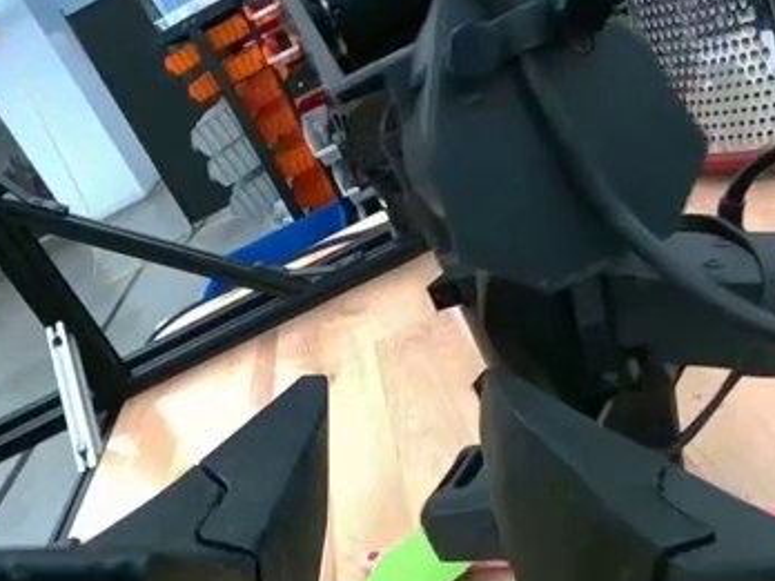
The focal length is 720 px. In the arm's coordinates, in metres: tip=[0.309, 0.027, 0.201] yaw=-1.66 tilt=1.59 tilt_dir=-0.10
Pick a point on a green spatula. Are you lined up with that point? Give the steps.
Green spatula: pixel (410, 575)
Going straight down, the gripper lands: below the image
Gap right in the image ≈ -0.073 m
Gap up in the image ≈ 0.187 m
Image right, in the arm's axes = (cos(yaw), sin(yaw)) = (cos(-1.66), sin(-1.66)) = (-0.089, -0.996)
Image up, in the arm's axes = (-sin(yaw), cos(yaw)) = (0.996, -0.089)
Move = gap right · image right + gap up · image up = -0.073 · (-0.089, -0.996) + 0.187 · (0.996, -0.089) = (0.193, 0.056) m
New position = tip + move = (0.309, 0.027) + (0.193, 0.056) = (0.502, 0.083) m
Distance to move = √(0.193² + 0.056²) = 0.201 m
Lined up (within 0.02 m)? 0.201 ≥ 0.02, so no
